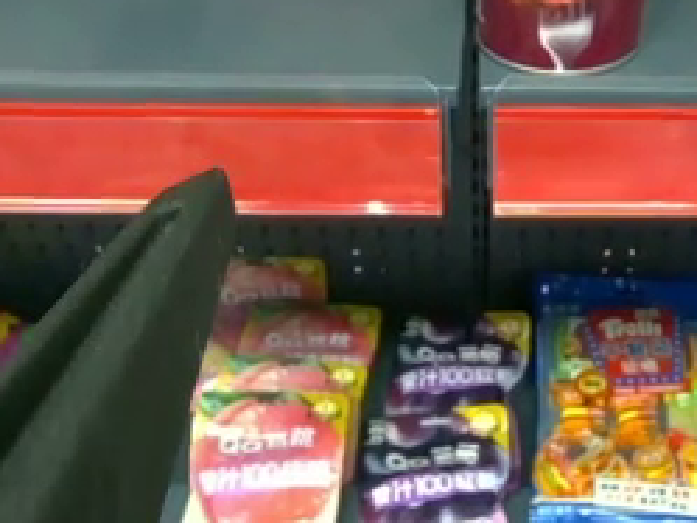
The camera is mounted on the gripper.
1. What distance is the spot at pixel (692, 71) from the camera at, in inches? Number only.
12.2
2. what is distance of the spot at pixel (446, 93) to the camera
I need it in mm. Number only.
321
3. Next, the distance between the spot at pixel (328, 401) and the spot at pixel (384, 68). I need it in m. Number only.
0.398
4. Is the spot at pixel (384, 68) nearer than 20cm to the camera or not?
No
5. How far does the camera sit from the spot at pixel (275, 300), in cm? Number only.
80.3
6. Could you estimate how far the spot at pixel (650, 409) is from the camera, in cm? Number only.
65.2
